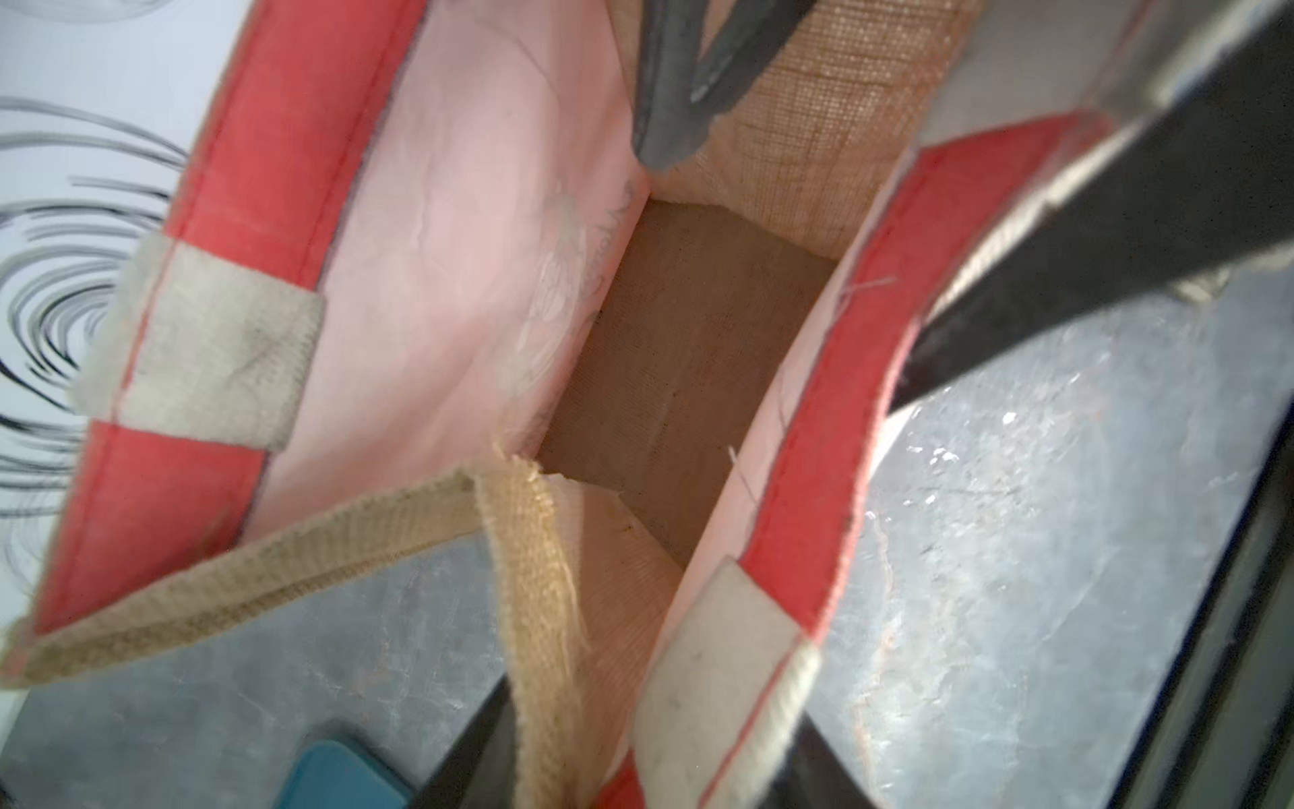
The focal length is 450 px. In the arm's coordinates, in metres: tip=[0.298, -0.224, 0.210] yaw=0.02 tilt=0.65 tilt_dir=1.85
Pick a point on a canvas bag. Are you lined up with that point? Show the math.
Canvas bag: pixel (334, 372)
Spot straight below the gripper: (704, 541)
Gap right in the image: about -0.093 m
Gap up in the image: about 0.066 m
Image right, in the arm's axes = (cos(yaw), sin(yaw)) = (cos(0.02), sin(0.02)) = (1.000, 0.020)
Image up, in the arm's axes = (-sin(yaw), cos(yaw)) = (-0.020, 1.000)
Move = gap right * image right + gap up * image up = -0.093 * (1.000, 0.020) + 0.066 * (-0.020, 1.000) = (-0.094, 0.064) m
New position = tip + move = (0.298, -0.224) + (-0.094, 0.064) = (0.204, -0.160) m
Distance to move = sqrt((-0.094)^2 + 0.064^2) = 0.114 m
Lined up (within 0.02 m)? 0.114 >= 0.02, so no
